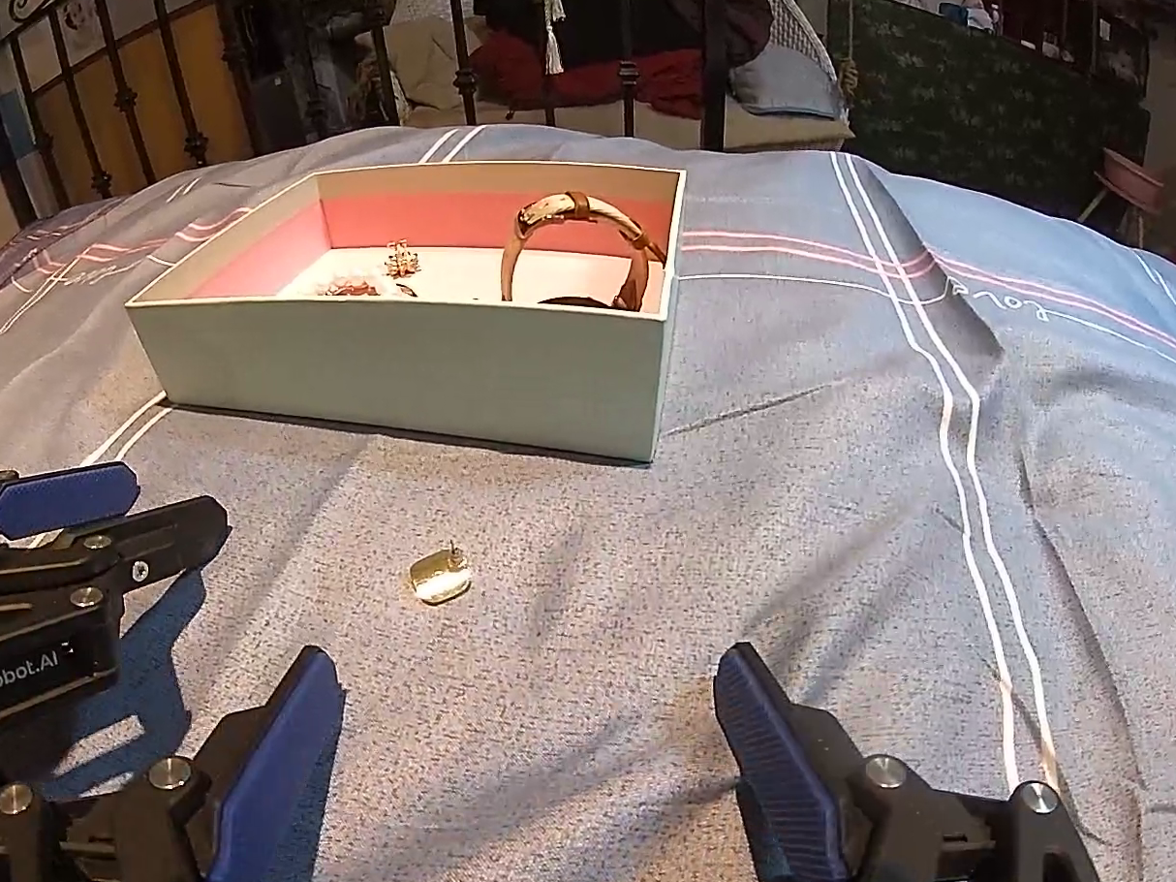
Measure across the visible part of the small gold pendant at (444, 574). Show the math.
Physical span ≈ 1.5 cm
Endpoints: (414, 590), (468, 563)
Span in the image = √((468 − 414)² + (590 − 563)²) = 60 px
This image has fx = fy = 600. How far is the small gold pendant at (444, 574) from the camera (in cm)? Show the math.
Depth = focal length × physical span ÷ span in the image = 600 × 1.5 ÷ 60 = 15.0 cm
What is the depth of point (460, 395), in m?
0.175
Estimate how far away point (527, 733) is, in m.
0.116
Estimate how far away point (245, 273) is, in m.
0.251
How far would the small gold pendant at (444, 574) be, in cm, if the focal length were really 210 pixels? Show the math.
Depth = focal length × physical span ÷ span in the image = 210 × 1.5 ÷ 60 = 5.2 cm
